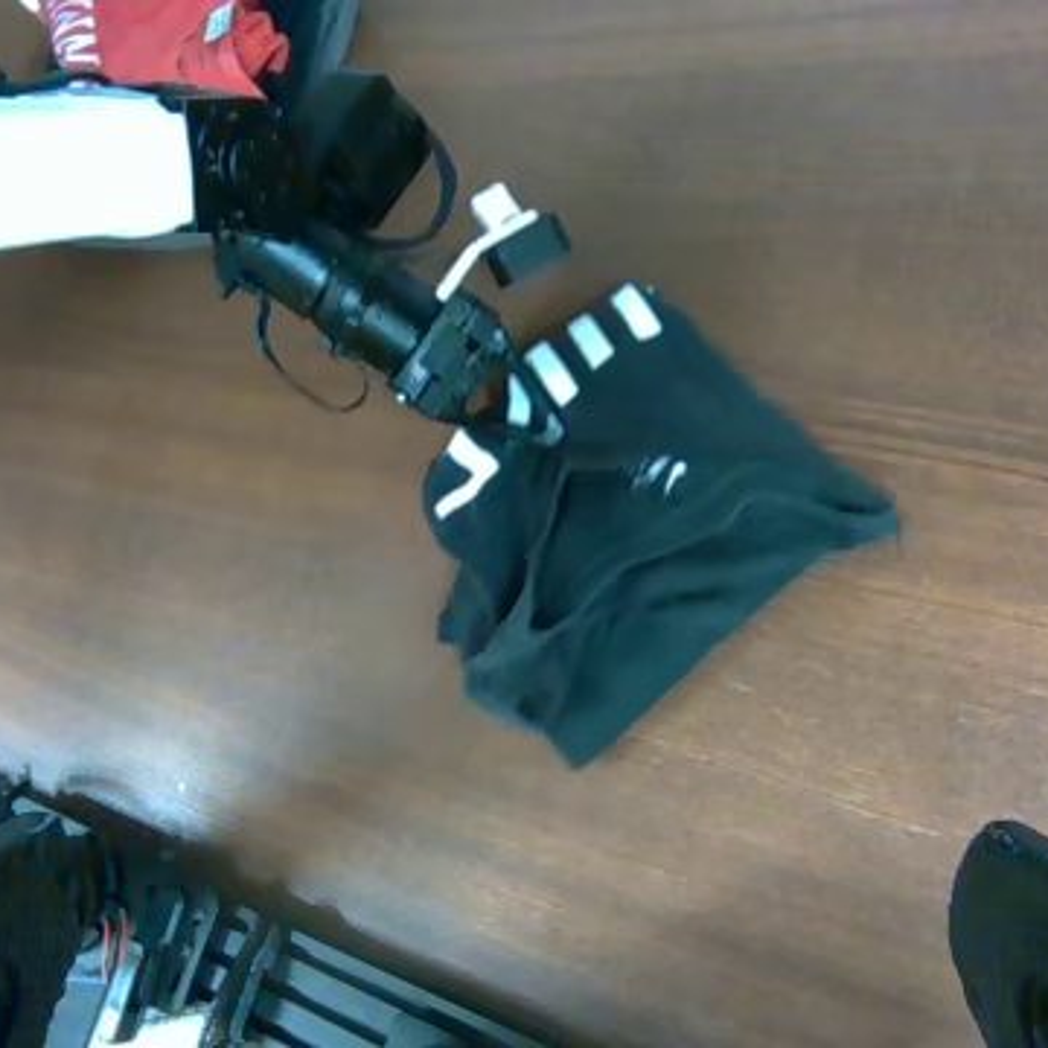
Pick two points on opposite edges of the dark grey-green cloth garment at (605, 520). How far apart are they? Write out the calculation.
Physical size ≈ 22.5 cm
Edge pixels: (445, 642), (763, 402)
Size in pixels = sqrt((763 - 445)^2 + (642 - 402)^2) = 398 px
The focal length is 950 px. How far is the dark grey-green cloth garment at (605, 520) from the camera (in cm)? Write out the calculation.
Depth = focal length * physical size / size in pixels = 950 * 22.5 / 398 = 53.7 cm
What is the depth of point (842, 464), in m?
0.505
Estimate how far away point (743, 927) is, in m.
0.444
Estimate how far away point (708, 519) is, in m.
0.494
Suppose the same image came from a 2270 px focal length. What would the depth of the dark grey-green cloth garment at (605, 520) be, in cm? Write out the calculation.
Depth = focal length * physical size / size in pixels = 2270 * 22.5 / 398 = 128.3 cm
